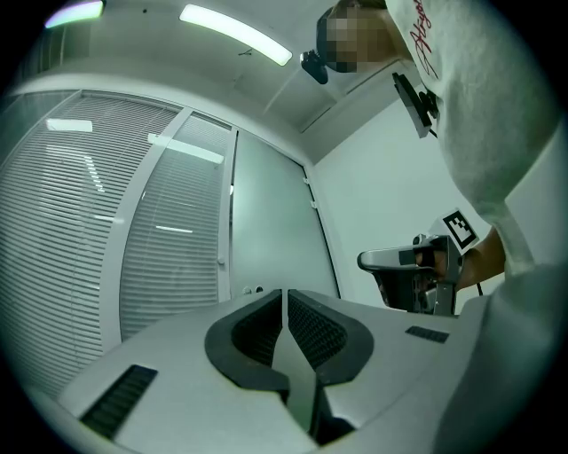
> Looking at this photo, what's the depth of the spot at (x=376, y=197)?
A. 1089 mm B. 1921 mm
A
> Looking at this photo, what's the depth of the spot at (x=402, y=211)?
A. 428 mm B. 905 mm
B
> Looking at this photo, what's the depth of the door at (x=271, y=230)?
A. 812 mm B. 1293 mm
A
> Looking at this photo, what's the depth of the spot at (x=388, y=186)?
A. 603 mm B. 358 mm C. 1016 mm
C
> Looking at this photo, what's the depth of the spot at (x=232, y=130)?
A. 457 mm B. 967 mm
B
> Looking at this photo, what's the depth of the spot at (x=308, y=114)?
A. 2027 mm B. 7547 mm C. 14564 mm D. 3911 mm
A
